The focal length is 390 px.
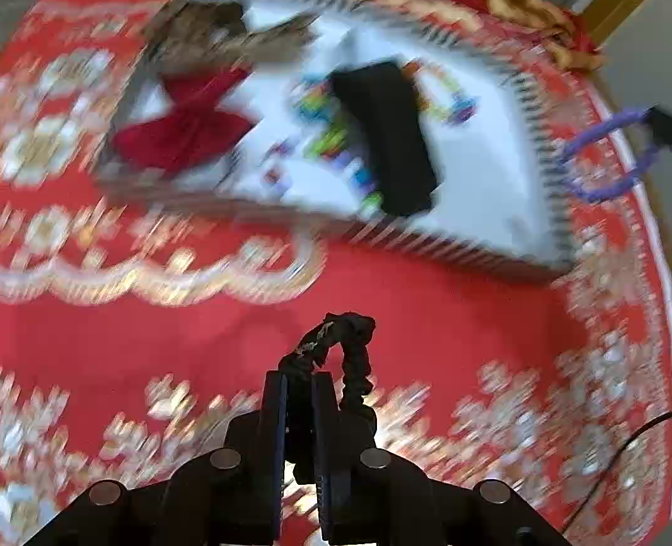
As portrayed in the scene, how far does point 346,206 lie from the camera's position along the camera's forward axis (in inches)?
9.69

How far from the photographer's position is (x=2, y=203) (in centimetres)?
17.6

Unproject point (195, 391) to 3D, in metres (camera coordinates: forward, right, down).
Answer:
(0.187, -0.073, 0.062)

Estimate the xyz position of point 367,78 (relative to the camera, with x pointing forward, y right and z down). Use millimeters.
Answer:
(218, 21, -119)

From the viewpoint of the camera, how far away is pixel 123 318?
0.611ft

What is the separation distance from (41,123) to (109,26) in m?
0.119

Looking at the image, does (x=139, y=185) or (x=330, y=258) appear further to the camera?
(x=330, y=258)

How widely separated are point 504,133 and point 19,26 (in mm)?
462

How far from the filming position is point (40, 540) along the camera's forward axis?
0.140 feet

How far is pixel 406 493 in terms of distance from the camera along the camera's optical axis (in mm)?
68

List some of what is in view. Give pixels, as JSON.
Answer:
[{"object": "black ruched fabric scrunchie", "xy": [342, 350]}]

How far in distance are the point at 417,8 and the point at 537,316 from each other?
359 millimetres

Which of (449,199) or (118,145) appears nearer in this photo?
(118,145)

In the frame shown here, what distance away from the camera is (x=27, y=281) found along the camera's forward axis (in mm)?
172

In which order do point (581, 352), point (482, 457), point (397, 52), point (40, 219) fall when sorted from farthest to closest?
point (397, 52), point (581, 352), point (482, 457), point (40, 219)

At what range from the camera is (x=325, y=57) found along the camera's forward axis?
29.0 centimetres

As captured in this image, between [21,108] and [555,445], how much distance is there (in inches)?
18.87

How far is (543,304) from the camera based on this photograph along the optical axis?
28.4 cm
